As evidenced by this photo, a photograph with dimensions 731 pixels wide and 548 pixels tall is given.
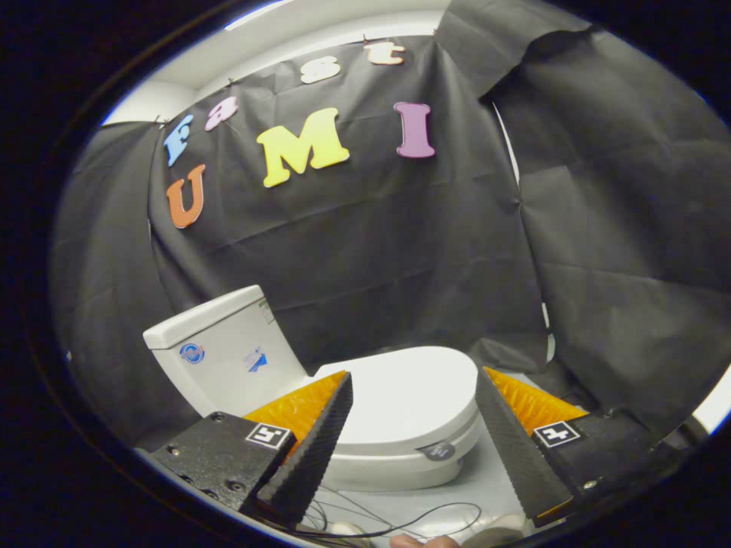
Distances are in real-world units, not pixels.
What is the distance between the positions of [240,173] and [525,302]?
1439mm

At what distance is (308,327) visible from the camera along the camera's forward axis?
1.181 metres

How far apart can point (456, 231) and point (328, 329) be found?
0.797 metres

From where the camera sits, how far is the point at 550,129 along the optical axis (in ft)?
1.434

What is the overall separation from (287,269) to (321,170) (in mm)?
507

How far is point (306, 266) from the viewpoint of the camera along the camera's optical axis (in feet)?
3.517

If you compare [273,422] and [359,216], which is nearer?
[273,422]

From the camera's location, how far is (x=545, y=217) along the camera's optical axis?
24.15 inches

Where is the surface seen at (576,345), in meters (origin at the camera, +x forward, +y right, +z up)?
(0.539, 0.667, -0.273)

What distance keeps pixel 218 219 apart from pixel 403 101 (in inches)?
40.39

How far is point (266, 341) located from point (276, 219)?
24.65 inches

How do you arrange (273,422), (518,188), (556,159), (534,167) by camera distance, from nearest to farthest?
(273,422) < (556,159) < (534,167) < (518,188)

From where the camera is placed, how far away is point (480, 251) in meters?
0.954

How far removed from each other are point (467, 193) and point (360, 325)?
2.738 feet

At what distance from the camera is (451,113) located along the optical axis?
766mm

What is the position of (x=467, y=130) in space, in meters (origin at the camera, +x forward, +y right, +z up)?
(0.766, 0.370, 0.677)

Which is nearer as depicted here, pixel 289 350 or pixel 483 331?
pixel 289 350

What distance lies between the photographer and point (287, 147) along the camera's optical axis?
2.890ft

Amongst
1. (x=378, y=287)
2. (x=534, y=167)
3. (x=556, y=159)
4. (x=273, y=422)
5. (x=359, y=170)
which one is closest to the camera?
(x=273, y=422)

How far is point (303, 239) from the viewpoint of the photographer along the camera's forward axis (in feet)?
3.377

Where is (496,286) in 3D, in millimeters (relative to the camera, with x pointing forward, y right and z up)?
(955, 565, -63)

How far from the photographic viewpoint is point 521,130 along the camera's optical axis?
0.571 metres

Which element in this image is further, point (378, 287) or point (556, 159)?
point (378, 287)
